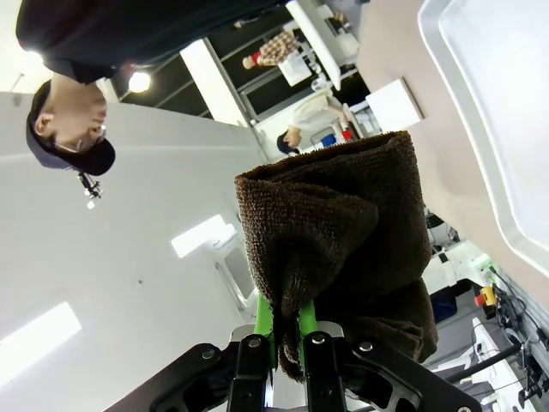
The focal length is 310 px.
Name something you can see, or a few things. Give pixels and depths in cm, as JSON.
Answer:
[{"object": "bunched brown cloth", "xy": [334, 249], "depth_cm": 11.8}]

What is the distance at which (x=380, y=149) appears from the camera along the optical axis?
0.415ft

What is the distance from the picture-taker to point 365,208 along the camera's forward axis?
121 mm

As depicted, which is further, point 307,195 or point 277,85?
point 277,85

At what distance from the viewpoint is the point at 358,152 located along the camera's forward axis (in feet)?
0.432

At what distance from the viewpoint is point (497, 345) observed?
2.814ft

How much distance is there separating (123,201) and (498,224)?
7.969ft

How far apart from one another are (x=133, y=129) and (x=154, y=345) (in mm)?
1967

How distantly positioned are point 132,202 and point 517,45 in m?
2.559

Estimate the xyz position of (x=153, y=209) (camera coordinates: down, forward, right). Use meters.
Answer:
(-0.032, 2.548, -1.040)

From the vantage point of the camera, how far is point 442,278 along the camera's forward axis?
92.7 centimetres

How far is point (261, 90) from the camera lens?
6.112 m

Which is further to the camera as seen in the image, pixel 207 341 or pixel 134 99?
pixel 134 99

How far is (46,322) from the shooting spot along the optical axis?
1.322 metres

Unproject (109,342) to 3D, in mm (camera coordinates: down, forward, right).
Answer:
(808, 1638, -1025)

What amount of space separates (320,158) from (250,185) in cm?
3.4

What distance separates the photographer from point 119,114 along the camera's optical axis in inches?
102.72

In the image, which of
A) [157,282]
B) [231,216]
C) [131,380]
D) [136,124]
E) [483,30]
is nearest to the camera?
[483,30]
